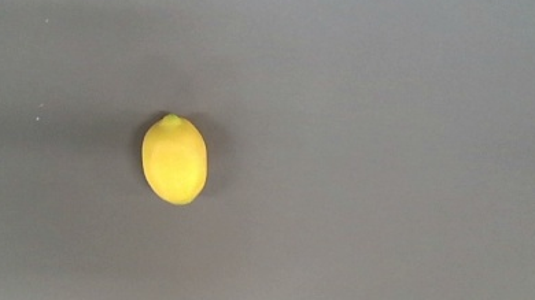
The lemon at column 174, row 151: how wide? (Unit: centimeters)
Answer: 6.1
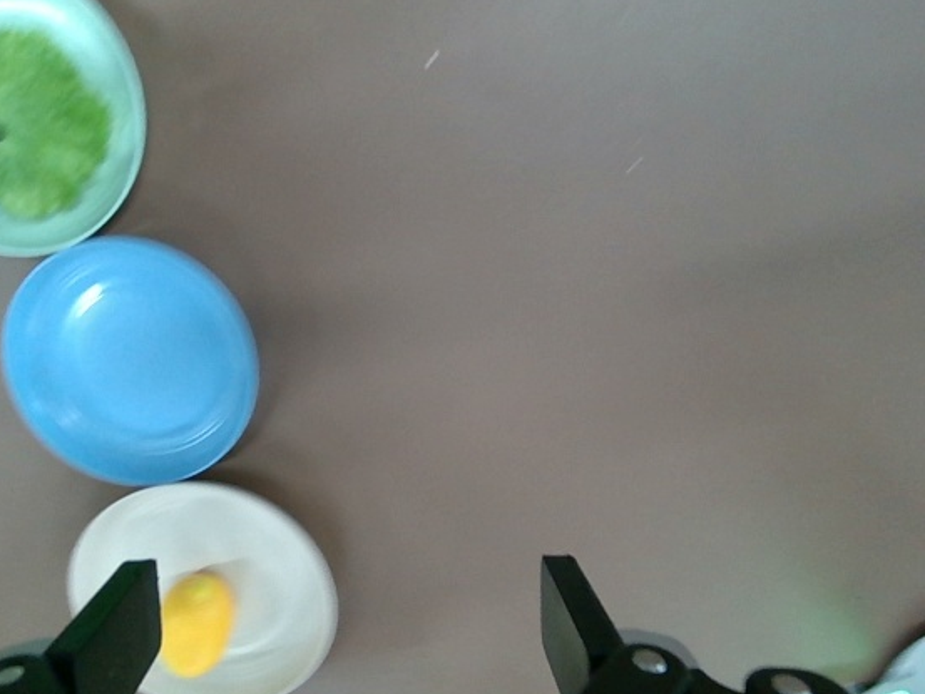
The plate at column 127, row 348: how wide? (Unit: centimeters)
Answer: 19.1
